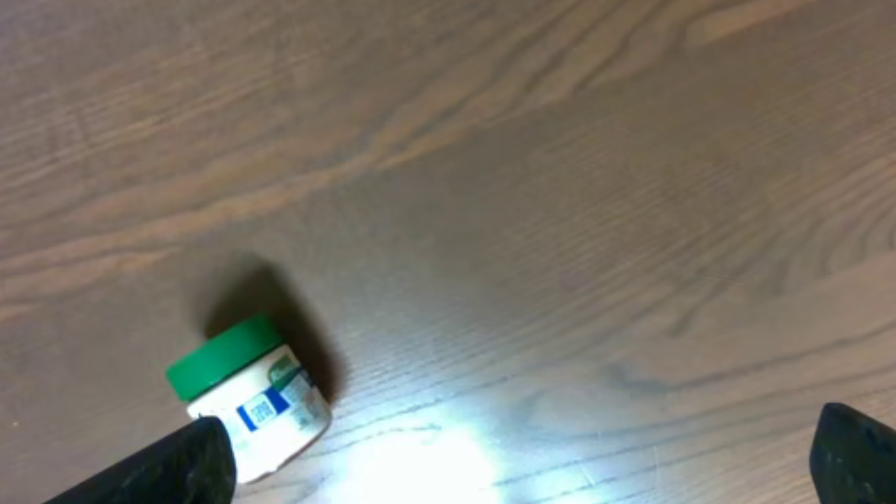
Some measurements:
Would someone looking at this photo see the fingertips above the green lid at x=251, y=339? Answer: no
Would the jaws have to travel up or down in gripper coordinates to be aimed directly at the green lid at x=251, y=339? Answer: down
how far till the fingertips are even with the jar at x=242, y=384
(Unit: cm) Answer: 18.9 cm
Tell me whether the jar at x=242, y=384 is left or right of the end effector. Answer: left
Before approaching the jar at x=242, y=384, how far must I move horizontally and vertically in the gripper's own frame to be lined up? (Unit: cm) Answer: 15.2 cm to the left, 13.0 cm down
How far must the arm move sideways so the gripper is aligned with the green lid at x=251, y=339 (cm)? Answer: 15.6 cm to the left
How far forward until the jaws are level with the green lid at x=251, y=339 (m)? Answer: 0.216 m
